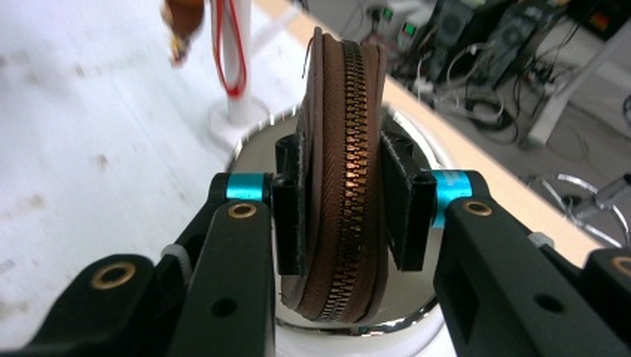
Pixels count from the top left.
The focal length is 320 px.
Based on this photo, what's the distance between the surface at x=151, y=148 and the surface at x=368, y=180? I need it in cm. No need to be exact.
Around 24 cm.
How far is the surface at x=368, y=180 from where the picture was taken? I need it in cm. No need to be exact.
Looks like 10 cm.
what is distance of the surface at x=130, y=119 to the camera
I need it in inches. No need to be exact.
That's 11 in.
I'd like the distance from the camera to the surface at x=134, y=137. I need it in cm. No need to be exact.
The depth is 28 cm.
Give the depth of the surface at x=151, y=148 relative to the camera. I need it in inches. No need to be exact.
Around 11 in.
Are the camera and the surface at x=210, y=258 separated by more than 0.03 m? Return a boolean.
true
